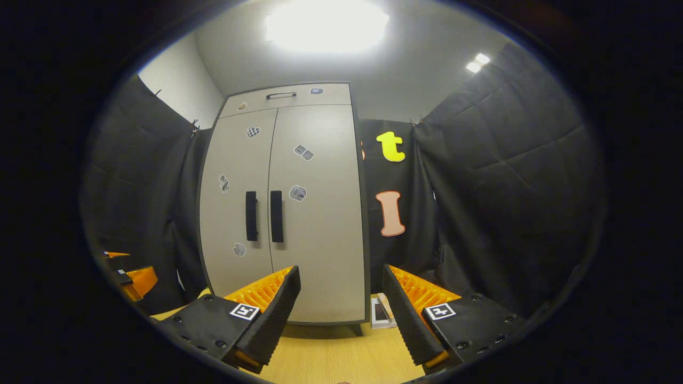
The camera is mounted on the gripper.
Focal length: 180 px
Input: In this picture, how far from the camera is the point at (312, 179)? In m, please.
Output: 0.455 m
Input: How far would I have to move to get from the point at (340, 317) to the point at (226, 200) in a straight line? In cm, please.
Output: 51.7 cm
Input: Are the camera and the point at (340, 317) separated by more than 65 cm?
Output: nope
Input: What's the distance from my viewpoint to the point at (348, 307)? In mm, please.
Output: 392 mm
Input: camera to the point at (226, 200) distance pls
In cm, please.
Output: 42.5 cm
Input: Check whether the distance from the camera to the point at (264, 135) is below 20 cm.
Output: nope
